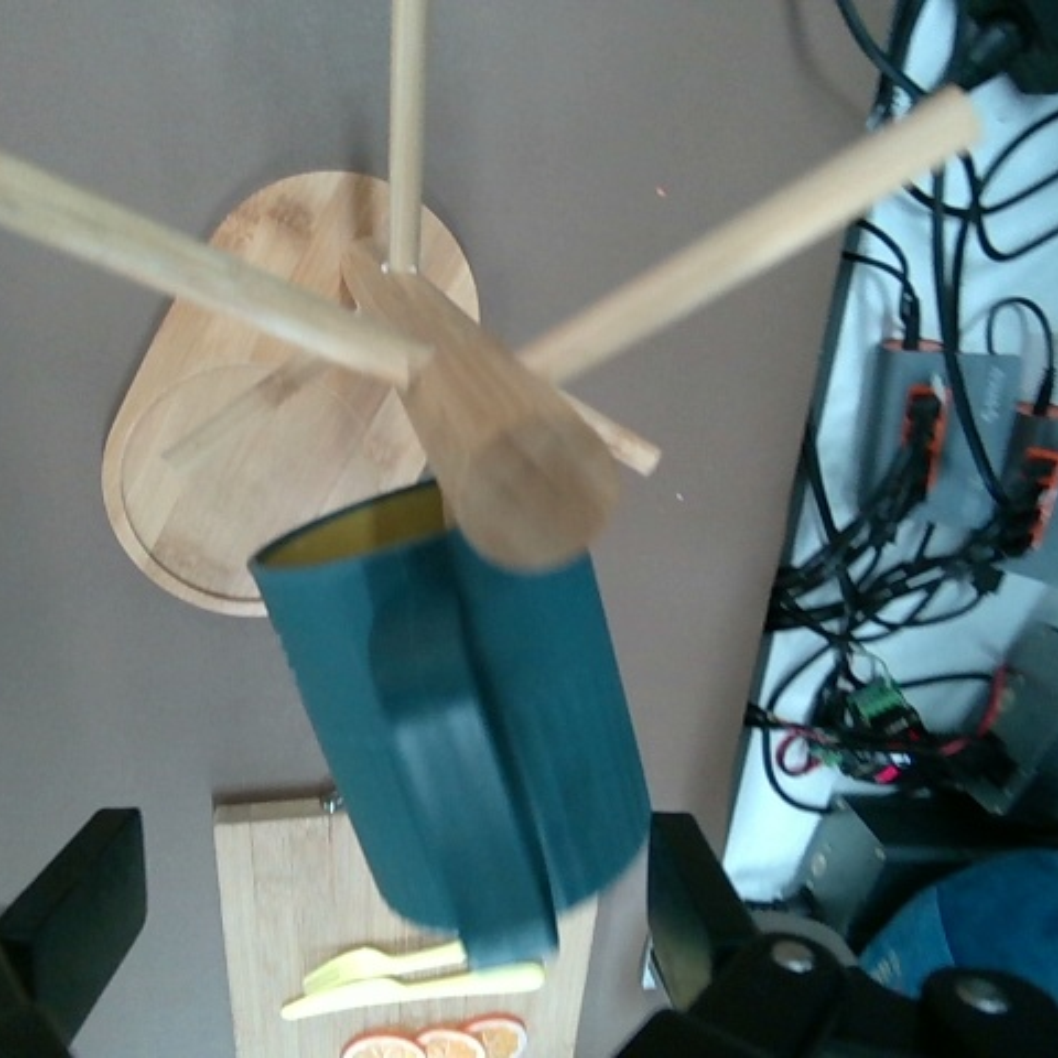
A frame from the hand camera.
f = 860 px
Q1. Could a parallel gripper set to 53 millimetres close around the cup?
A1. No.

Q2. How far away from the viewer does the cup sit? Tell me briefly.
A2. Seen from the camera, the cup lies at a depth of 150 millimetres.

